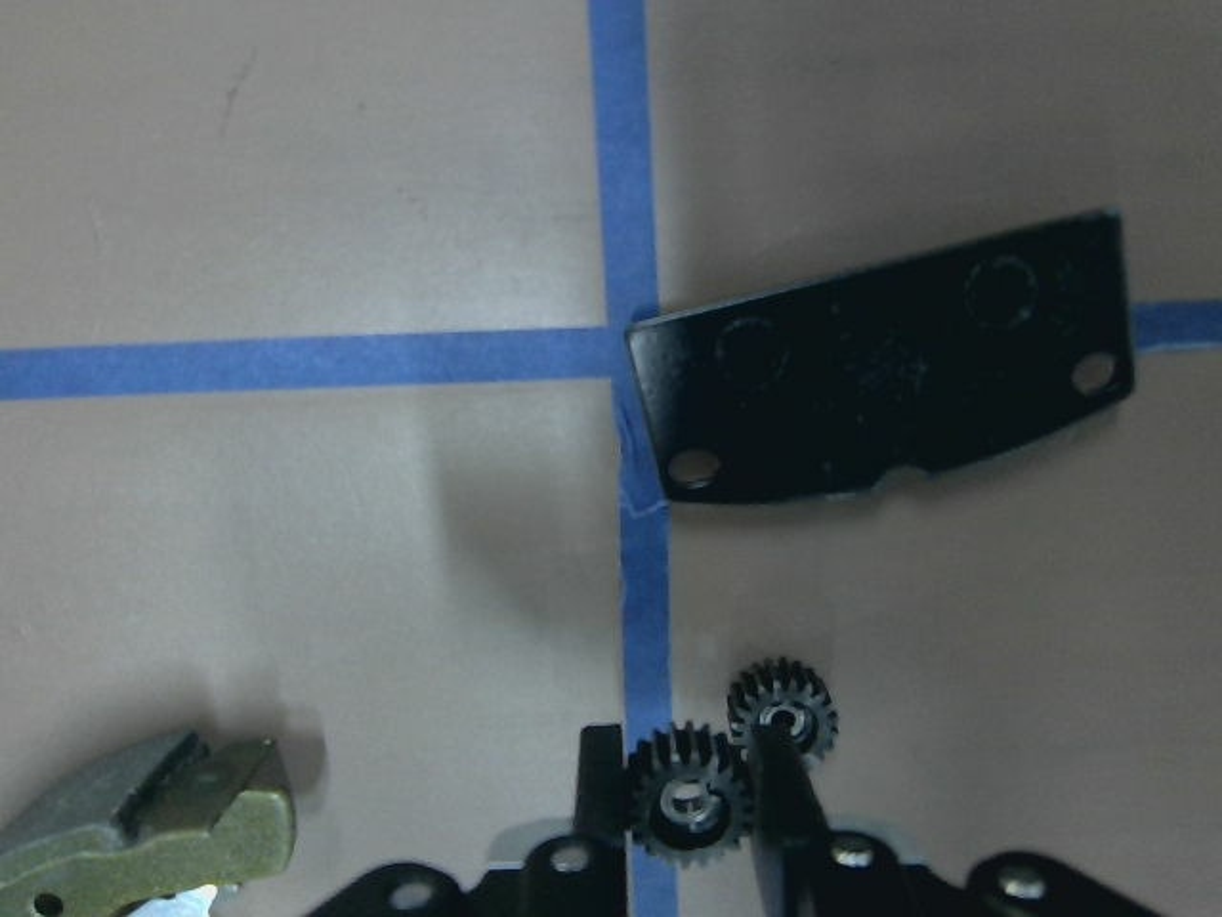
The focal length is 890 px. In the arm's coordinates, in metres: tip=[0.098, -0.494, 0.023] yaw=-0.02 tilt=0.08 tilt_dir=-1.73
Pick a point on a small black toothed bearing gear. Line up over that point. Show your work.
Small black toothed bearing gear: pixel (690, 782)
Spot straight below the gripper: (684, 779)
Error right in the image ≈ 0.000 m
Error up in the image ≈ 0.006 m
Image right, in the arm's axes = (cos(yaw), sin(yaw)) = (cos(-0.02), sin(-0.02)) = (1.000, -0.020)
Image up, in the arm's axes = (-sin(yaw), cos(yaw)) = (0.020, 1.000)
Move = error right × image right + error up × image up = 0.000 × (1.000, -0.020) + 0.006 × (0.020, 1.000) = (0.000, 0.006) m
Target = tip + move = (0.098, -0.494) + (0.000, 0.006) = (0.098, -0.488) m
Distance to move = √(0.000² + 0.006²) = 0.006 m
Lined up to begin with (within 0.02 m)? 0.006 < 0.02, so yes
